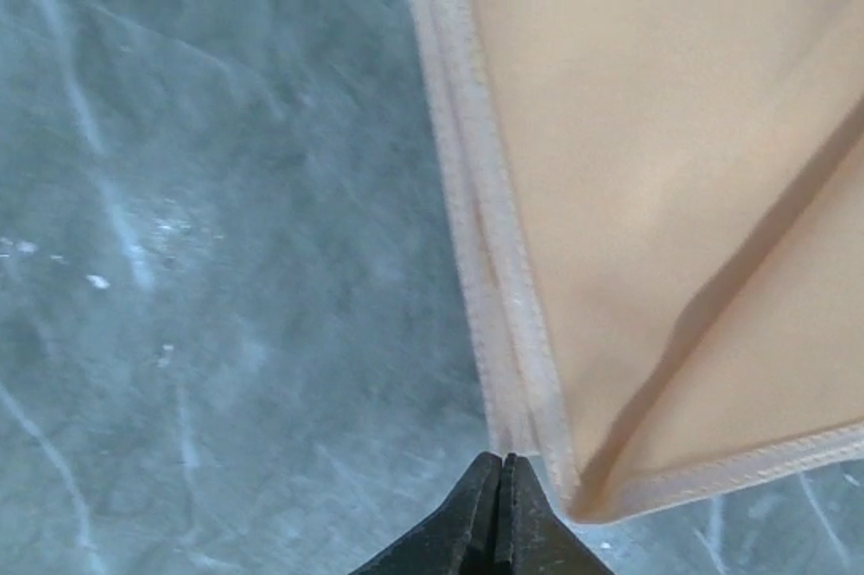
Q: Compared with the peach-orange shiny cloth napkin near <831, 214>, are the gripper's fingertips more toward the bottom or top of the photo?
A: bottom
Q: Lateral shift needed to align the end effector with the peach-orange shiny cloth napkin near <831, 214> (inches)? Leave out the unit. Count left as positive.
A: -2.8
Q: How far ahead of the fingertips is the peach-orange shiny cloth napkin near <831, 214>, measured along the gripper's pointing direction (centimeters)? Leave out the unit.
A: 4.6
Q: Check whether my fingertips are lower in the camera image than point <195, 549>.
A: no
